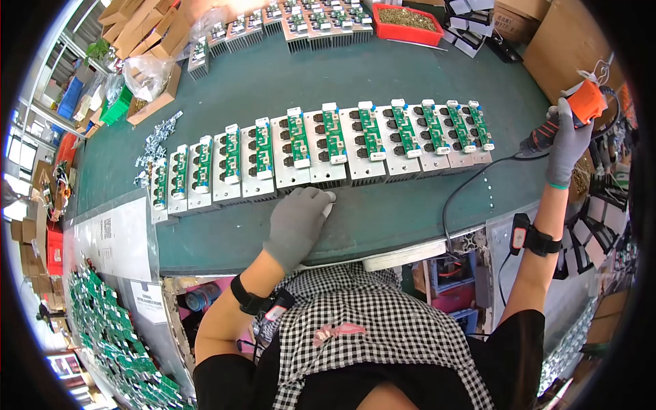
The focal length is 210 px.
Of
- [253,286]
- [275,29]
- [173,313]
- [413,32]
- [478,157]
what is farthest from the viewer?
[275,29]

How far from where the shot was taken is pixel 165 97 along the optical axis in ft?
1.393

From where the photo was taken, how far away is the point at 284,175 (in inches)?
13.03

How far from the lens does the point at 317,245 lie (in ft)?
1.158

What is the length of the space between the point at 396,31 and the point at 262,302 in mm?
671

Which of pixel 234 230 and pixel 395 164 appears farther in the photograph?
pixel 234 230

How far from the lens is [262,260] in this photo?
0.940 ft

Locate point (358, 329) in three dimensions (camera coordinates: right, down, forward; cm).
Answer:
(3.8, 14.9, 20.1)

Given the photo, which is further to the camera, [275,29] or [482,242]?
[275,29]

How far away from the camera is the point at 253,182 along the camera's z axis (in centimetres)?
33.2

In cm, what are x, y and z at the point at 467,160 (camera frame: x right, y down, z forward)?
(25.9, -6.6, 31.5)

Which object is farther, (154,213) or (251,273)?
(154,213)

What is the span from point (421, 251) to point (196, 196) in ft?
1.468

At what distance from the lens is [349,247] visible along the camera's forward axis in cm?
34.9

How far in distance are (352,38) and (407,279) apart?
109.8 centimetres

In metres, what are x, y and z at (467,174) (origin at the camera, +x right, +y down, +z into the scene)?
(0.288, -0.044, 0.354)

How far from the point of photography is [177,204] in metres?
0.336

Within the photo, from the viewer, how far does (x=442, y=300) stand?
0.682 metres

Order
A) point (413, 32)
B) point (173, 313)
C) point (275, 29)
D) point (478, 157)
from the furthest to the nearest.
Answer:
point (275, 29), point (413, 32), point (173, 313), point (478, 157)

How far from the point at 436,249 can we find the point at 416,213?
0.106 m

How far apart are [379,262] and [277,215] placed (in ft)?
0.720

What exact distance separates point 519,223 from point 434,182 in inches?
7.23

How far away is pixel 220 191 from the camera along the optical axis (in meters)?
0.333
